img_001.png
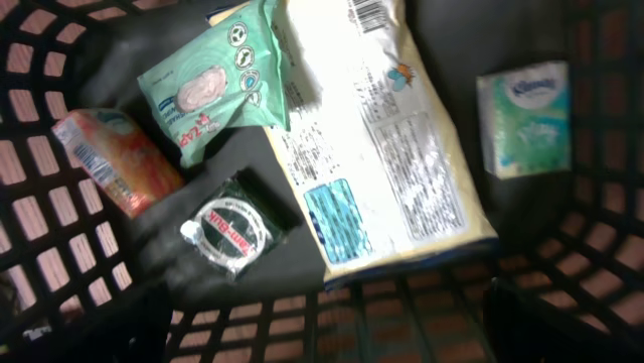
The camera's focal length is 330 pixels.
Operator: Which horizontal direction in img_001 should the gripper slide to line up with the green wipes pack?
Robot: left
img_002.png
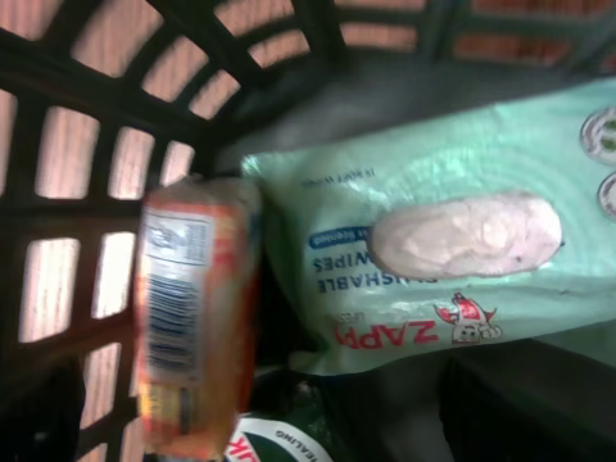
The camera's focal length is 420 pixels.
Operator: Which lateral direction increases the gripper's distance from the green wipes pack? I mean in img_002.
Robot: left
